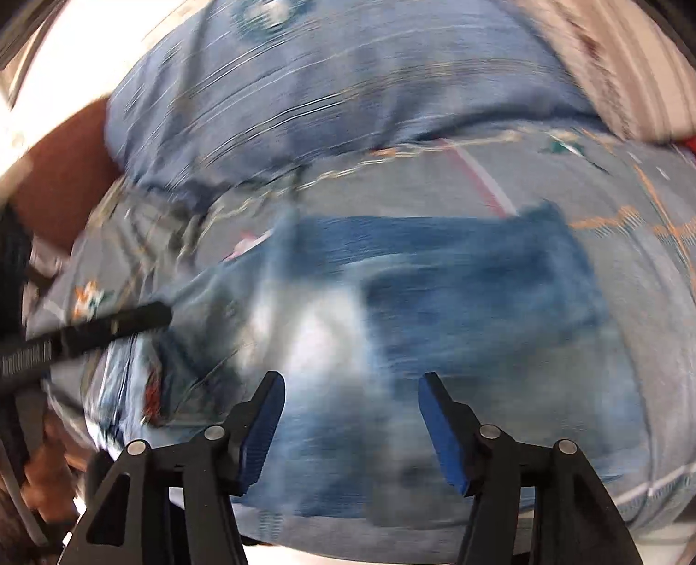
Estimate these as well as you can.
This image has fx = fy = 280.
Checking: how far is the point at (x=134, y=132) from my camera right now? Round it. about 0.46 metres
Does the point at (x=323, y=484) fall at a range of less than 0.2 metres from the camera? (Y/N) Y
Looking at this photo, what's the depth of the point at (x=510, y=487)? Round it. about 0.05 metres
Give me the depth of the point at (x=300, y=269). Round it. about 0.22 metres
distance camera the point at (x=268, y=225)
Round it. about 0.34 metres
